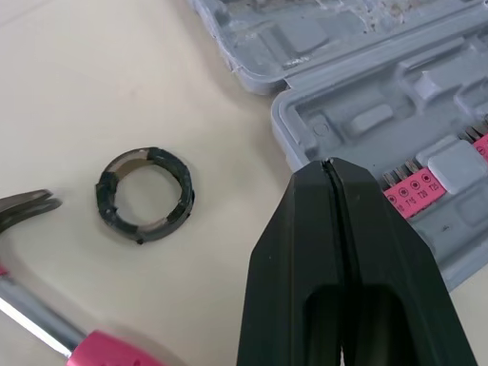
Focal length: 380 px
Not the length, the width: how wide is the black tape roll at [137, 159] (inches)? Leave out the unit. 1.7
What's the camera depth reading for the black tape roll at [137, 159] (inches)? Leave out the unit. 7.6
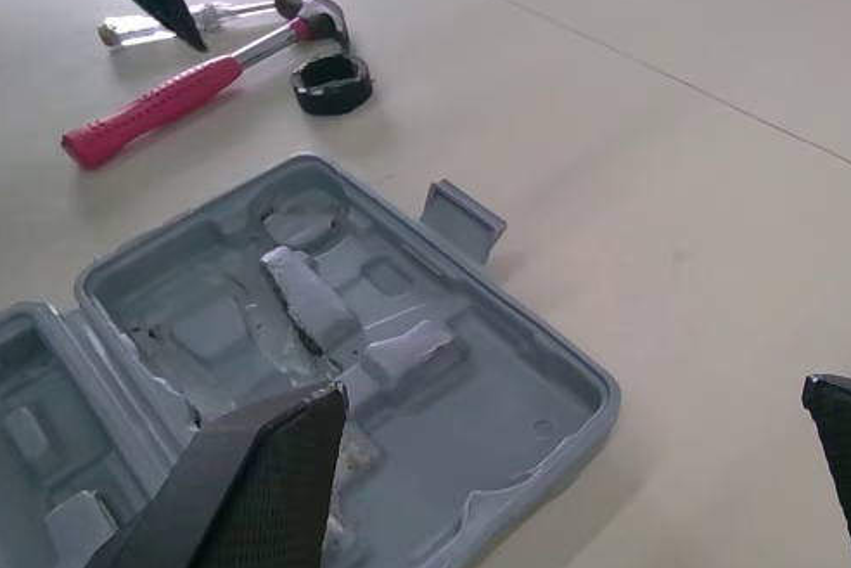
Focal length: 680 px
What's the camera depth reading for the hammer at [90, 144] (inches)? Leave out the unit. 13.9
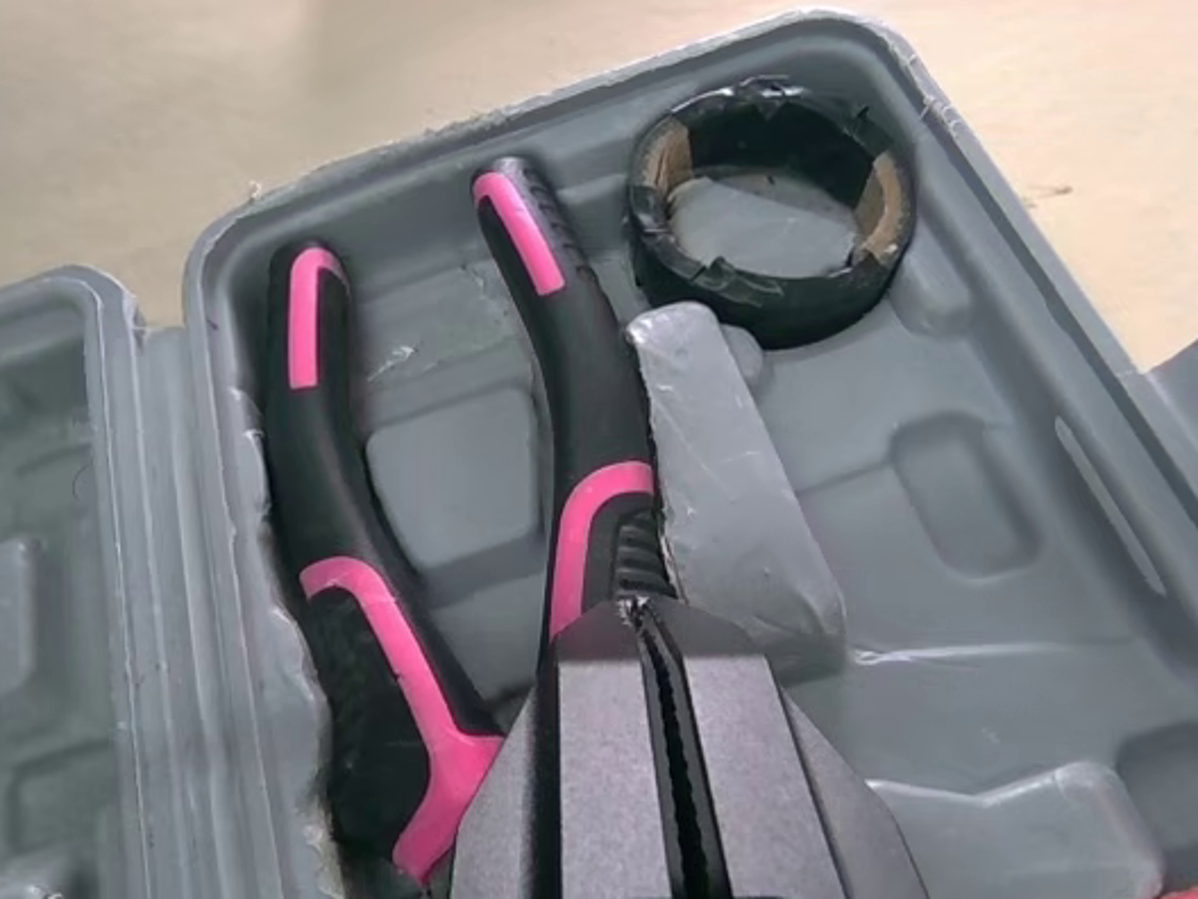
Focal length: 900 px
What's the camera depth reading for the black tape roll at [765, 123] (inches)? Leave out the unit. 5.7
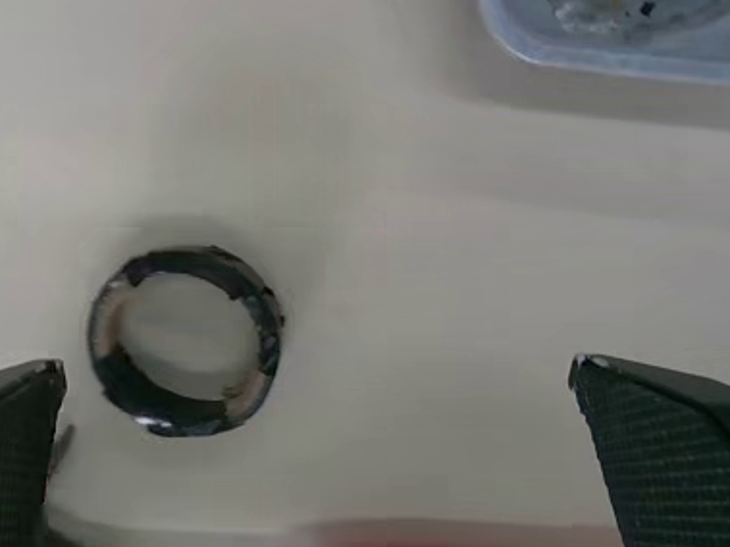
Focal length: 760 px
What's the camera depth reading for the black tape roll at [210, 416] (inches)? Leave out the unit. 7.2
